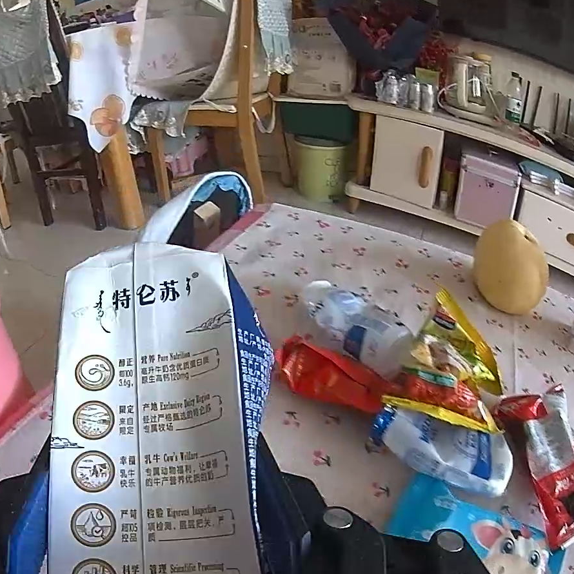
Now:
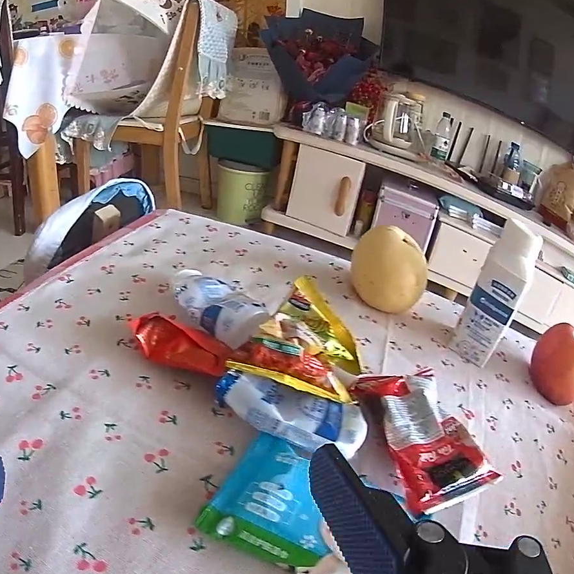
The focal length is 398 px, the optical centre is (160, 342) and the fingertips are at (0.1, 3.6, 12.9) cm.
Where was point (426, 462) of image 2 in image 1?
[562, 490]
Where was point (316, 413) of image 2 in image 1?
[470, 449]
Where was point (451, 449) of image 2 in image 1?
out of view
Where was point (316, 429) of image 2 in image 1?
[472, 468]
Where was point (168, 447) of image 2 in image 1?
[325, 493]
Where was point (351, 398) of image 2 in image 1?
[498, 426]
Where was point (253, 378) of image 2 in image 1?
[408, 413]
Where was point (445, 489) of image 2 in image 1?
out of view
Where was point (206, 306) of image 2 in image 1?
[348, 327]
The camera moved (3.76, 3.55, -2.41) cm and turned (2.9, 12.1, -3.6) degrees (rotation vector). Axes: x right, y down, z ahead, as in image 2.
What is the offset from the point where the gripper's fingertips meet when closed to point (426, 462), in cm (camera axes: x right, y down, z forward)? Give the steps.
In image 1: (562, 490)
Lens distortion: too large to triangulate
Depth ~ 19.2 cm
Right of the camera ~ 16.0 cm
Down from the camera ~ 7.2 cm
From the fingertips = (right, down, depth) - fingertips = (16.0, 7.2, 19.2) - (0.1, 3.6, 12.9) = (15.9, 3.6, 6.3) cm
Would the fingertips close on that exact spot? no
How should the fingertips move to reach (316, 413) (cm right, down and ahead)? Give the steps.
In image 1: (470, 449)
Lens distortion: too large to triangulate
Depth ~ 21.4 cm
Right of the camera ~ 9.0 cm
Down from the camera ~ 4.1 cm
From the fingertips = (right, down, depth) - fingertips = (9.0, 4.1, 21.4) - (0.1, 3.6, 12.9) = (8.9, 0.5, 8.5) cm
Would the fingertips close on that exact spot? no
